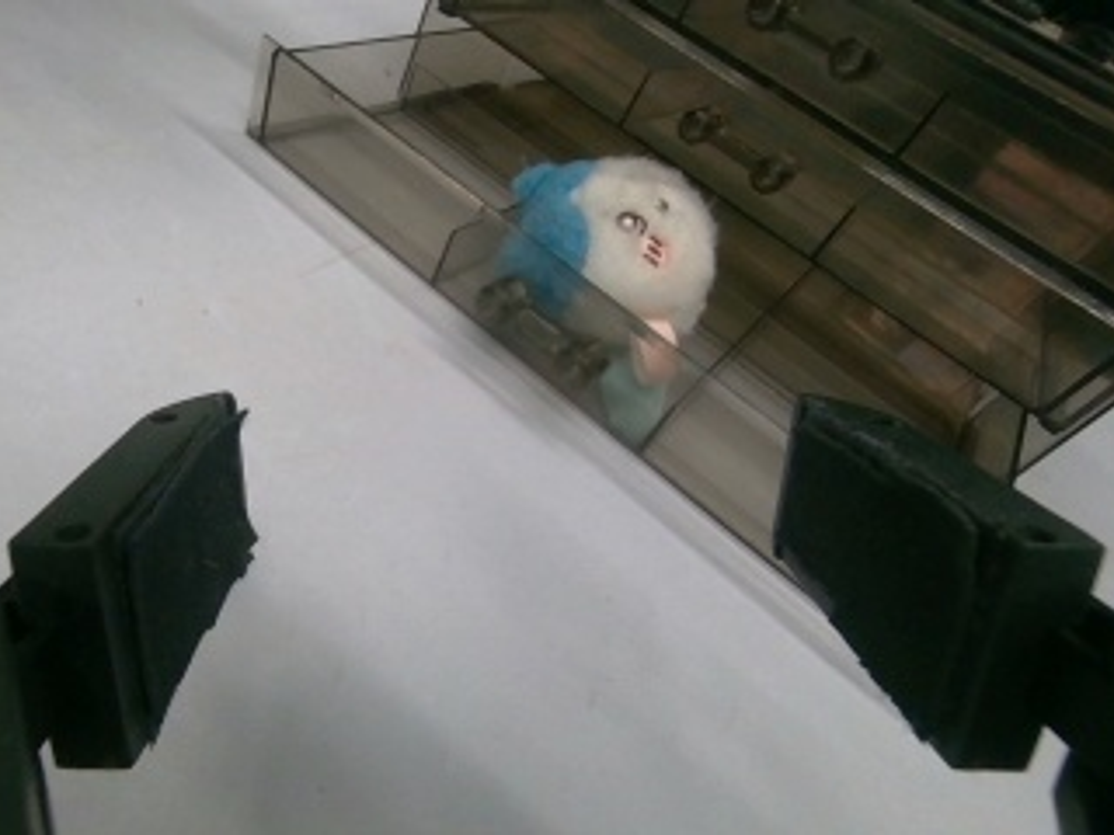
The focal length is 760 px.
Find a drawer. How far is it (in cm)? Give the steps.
Position in the image: (725, 130)
Endpoints: (653, 81), (843, 211)
Apparent size = sqrt((843 - 653)^2 + (211 - 81)^2) = 230 px
Physical size ≈ 6.6 cm
Depth = focal length * physical size / apparent size = 760 * 6.6 / 230 = 21.8 cm
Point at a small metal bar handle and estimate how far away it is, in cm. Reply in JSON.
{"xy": [774, 165], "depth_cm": 21.4}
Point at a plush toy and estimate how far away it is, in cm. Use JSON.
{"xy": [617, 227], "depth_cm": 19.1}
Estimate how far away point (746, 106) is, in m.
0.212
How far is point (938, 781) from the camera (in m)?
0.156
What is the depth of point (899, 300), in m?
0.210
